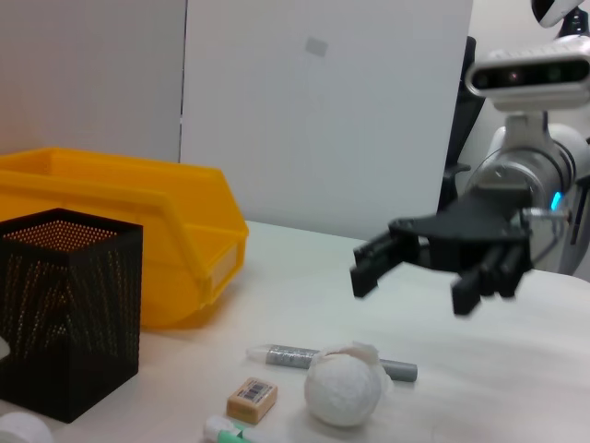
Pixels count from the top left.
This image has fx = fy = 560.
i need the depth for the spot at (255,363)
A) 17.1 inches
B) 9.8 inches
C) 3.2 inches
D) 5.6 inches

A) 17.1 inches

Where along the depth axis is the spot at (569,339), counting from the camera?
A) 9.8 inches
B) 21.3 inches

B) 21.3 inches

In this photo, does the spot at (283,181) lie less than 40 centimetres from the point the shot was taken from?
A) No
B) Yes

A) No

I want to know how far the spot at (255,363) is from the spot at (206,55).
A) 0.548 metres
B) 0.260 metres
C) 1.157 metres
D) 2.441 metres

A) 0.548 metres

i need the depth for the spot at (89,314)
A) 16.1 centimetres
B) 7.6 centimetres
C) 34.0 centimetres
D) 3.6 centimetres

C) 34.0 centimetres

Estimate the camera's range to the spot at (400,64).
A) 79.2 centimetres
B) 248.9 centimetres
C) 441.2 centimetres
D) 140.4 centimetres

A) 79.2 centimetres

